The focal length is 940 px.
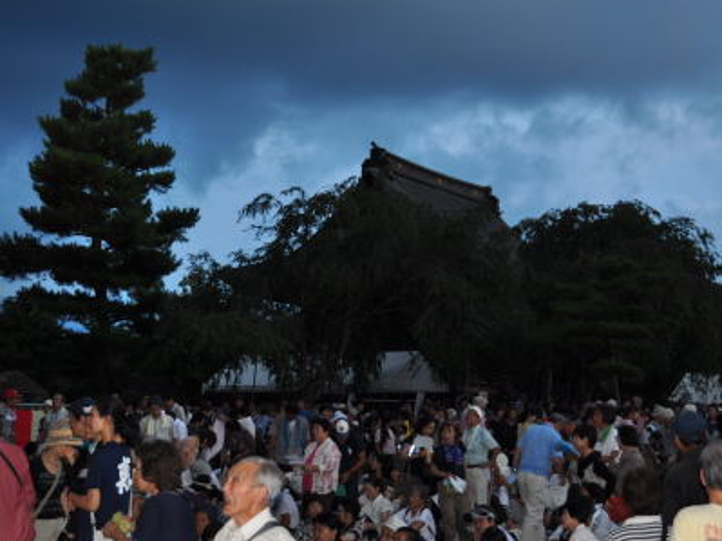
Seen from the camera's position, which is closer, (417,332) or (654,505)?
(654,505)

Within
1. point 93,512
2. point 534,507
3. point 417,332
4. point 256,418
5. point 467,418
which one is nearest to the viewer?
point 93,512

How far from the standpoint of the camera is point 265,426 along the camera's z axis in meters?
17.9

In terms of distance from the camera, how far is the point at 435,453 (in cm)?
1206

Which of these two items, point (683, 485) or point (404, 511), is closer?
point (683, 485)

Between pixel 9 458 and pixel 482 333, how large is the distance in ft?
61.1

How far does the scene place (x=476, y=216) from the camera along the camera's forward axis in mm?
26583

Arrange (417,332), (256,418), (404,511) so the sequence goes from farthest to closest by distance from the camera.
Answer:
1. (417,332)
2. (256,418)
3. (404,511)

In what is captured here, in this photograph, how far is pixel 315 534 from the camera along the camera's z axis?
24.7 feet

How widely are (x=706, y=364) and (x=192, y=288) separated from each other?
582 inches

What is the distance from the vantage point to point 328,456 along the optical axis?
11.1 metres

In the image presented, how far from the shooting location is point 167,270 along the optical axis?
3048cm

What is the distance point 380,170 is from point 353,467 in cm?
2359

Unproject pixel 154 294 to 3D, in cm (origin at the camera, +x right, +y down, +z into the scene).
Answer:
(-631, 73, 2931)

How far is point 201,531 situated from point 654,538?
15.7ft

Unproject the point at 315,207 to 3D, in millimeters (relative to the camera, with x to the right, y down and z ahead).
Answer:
(-1187, -1679, 25039)

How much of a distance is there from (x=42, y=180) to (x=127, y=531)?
26399 mm

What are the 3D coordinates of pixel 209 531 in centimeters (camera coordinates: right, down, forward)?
(-128, 221, 803)

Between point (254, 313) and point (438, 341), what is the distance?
4.75m

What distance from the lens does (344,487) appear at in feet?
39.5

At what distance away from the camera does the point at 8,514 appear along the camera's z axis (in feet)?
20.0

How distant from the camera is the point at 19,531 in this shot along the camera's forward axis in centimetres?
612

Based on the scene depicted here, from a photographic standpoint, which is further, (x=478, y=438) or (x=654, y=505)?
(x=478, y=438)
